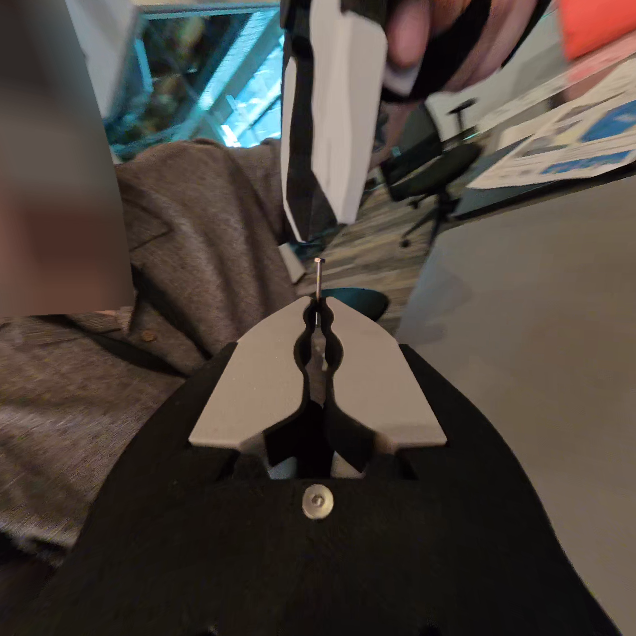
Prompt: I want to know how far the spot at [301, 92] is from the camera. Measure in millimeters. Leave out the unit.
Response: 133

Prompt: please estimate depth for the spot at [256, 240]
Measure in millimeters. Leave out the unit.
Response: 353

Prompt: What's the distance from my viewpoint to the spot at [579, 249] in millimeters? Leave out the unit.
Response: 309

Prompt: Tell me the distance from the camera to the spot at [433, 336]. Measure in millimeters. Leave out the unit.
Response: 327

